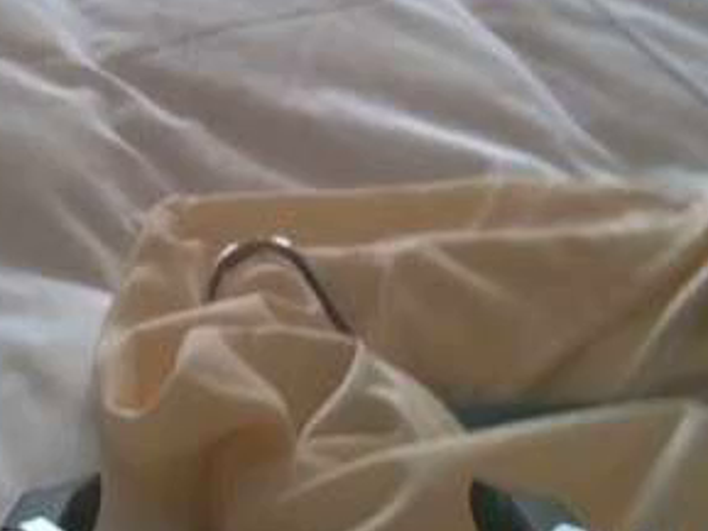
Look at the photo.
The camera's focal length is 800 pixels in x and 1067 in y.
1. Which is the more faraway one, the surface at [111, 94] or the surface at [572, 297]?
surface at [111, 94]
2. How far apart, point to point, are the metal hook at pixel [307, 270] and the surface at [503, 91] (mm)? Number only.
229
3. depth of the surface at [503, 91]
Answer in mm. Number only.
533
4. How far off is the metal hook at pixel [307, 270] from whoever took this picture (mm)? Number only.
357
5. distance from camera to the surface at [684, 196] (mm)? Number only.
435
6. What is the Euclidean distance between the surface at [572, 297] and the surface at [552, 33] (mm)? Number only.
255
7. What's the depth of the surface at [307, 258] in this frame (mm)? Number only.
361
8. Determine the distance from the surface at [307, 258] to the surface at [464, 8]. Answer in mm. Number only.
312
